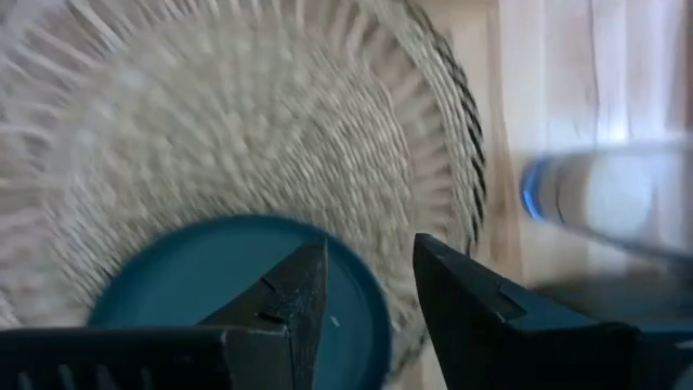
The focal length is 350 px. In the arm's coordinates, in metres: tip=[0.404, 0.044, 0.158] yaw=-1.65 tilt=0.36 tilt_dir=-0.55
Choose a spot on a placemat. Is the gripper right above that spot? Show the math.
Placemat: pixel (216, 129)
Spot straight below the gripper: (325, 212)
Error right in the picture ≈ -0.075 m
Error up in the picture ≈ 0.057 m
Picture right, in the arm's axes = (cos(yaw), sin(yaw)) = (cos(-1.65), sin(-1.65)) = (-0.079, -0.997)
Picture up, in the arm's axes = (-sin(yaw), cos(yaw)) = (0.997, -0.079)
Move = error right × picture right + error up × picture up = -0.075 × (-0.079, -0.997) + 0.057 × (0.997, -0.079) = (0.063, 0.070) m
New position = tip + move = (0.404, 0.044) + (0.063, 0.070) = (0.467, 0.114) m
Length of the move = √(0.063² + 0.070²) = 0.094 m
Lined up (within 0.02 m)? 0.094 ≥ 0.02, so no
